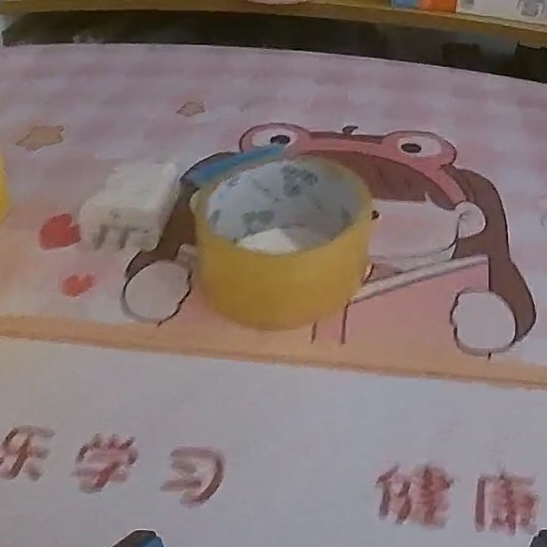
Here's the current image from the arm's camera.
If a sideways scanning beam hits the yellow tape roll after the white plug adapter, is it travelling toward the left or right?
Right.
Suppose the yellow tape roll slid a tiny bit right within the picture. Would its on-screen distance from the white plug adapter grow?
Yes.
